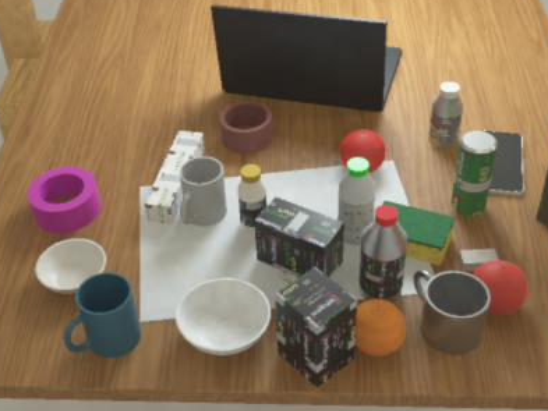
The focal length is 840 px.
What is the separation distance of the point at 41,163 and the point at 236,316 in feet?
1.703

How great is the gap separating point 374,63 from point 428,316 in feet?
1.716

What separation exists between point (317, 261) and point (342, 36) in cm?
44.3

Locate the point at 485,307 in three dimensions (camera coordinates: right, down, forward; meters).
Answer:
(0.270, 0.131, 1.108)

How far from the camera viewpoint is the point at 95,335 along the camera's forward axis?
1.124 metres

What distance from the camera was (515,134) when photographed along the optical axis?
1.480 m

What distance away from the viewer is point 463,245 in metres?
1.298

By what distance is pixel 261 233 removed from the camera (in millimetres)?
1239

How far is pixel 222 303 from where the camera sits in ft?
3.963

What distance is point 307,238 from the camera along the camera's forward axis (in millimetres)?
1196

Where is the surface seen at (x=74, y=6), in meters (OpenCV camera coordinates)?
(-0.462, -0.463, 1.909)

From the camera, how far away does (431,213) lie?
1.293 meters

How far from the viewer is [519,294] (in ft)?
3.793
